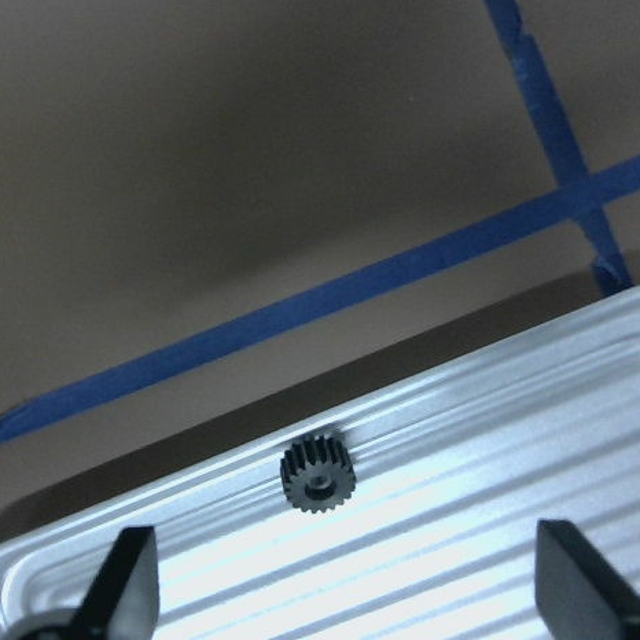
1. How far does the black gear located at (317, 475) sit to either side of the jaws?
0.5 centimeters to the left.
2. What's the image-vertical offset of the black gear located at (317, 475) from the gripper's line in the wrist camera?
0.6 centimeters up.
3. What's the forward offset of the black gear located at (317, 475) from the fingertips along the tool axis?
2.8 centimeters.
